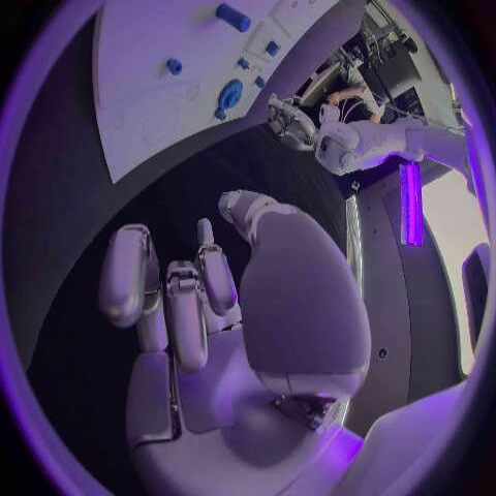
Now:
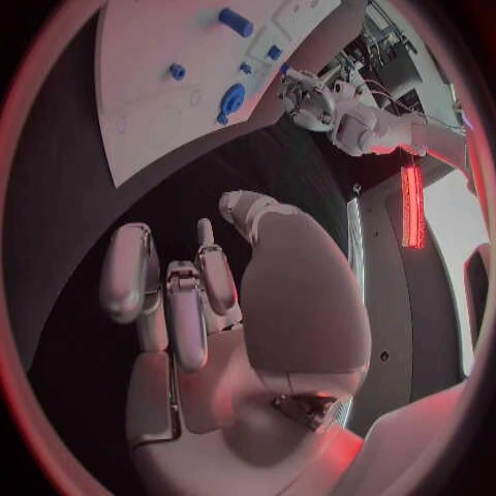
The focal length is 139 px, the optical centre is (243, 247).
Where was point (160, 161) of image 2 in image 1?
[158, 157]
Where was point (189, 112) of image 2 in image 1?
[187, 107]
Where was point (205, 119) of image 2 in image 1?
[202, 115]
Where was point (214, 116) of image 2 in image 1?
[212, 111]
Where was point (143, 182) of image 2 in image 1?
[140, 178]
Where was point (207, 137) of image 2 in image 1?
[205, 134]
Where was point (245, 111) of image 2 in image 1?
[243, 106]
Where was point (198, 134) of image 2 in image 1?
[196, 130]
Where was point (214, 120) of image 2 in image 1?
[212, 115]
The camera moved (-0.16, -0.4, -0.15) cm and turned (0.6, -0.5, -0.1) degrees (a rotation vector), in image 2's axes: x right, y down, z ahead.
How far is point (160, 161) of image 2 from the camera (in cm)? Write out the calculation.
Same point in image 1: (158, 157)
Lens distortion: too large to triangulate
Estimated depth ≈ 22.6 cm
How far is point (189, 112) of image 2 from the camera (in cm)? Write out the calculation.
Same point in image 1: (187, 107)
Lens distortion: too large to triangulate
Estimated depth ≈ 17.5 cm
